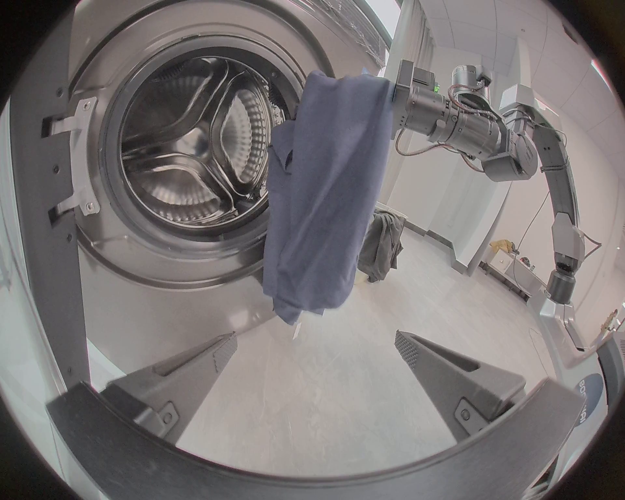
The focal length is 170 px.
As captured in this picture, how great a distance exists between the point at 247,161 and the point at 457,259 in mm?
1920

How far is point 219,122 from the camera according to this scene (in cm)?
35.5

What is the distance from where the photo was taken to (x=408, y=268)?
1.125 metres

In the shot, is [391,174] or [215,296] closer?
[215,296]

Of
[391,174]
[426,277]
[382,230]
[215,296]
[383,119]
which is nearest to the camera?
[383,119]

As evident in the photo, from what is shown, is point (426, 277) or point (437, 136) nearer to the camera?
point (437, 136)

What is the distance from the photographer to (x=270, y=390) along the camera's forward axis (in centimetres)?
33.2

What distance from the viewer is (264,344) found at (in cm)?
44.0

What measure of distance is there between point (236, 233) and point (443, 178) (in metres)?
2.560

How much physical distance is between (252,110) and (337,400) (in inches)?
33.67

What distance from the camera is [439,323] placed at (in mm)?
687

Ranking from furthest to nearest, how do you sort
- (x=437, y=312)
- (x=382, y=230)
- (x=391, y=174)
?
(x=391, y=174) > (x=437, y=312) > (x=382, y=230)

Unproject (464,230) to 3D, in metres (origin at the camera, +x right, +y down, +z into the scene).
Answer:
(1.971, -0.240, 1.719)

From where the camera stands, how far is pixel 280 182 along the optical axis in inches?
8.69

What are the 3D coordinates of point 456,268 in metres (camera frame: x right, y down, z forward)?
(1.461, 0.192, 1.377)

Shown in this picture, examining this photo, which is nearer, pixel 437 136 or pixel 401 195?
pixel 437 136

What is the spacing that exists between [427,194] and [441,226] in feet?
1.749

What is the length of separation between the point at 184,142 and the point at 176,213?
7.95 inches

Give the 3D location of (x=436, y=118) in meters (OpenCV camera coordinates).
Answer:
(0.140, -0.148, 0.132)

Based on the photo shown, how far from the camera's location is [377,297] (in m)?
0.754

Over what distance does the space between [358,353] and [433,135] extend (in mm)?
578

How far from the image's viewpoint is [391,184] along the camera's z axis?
2.152 meters

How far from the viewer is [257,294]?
0.393m
